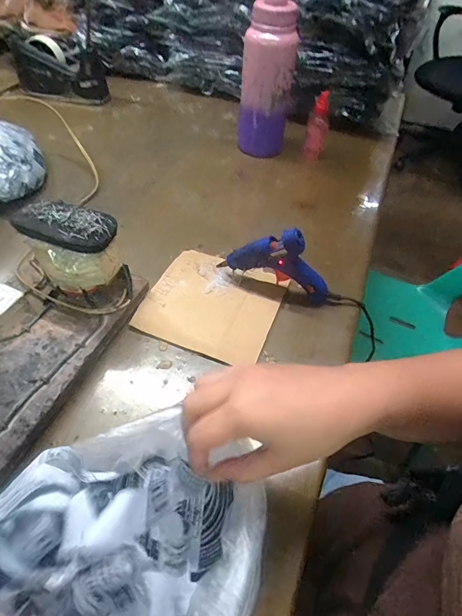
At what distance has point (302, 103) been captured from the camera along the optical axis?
80.8cm

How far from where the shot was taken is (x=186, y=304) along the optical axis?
0.469 metres

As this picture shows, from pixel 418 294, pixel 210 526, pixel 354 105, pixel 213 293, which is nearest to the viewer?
pixel 210 526

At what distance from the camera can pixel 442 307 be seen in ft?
2.920

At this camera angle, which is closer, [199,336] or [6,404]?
[6,404]

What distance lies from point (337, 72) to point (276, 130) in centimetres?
17.3

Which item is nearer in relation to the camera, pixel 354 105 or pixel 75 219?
pixel 75 219

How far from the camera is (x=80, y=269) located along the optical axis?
382mm

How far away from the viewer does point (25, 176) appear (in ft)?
1.907

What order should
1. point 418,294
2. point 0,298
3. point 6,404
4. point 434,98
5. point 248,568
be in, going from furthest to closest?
point 434,98, point 418,294, point 0,298, point 6,404, point 248,568

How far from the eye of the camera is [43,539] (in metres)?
0.175

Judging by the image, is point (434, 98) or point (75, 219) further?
point (434, 98)

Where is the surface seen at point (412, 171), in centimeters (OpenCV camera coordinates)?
(109.7, -82.6, 224.2)

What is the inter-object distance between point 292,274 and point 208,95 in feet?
2.312

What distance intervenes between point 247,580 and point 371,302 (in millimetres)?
792

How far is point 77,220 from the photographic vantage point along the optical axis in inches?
14.59

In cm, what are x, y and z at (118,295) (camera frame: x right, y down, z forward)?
(-13.3, -1.5, 43.8)

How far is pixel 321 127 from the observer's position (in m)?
0.705

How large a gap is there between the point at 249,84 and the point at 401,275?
5.385 feet

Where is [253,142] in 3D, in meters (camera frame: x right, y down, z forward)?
(0.049, -0.353, 0.789)

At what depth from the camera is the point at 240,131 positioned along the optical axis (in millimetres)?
784

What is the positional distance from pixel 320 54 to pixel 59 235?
66.9 cm

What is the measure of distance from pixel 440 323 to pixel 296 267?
0.606m
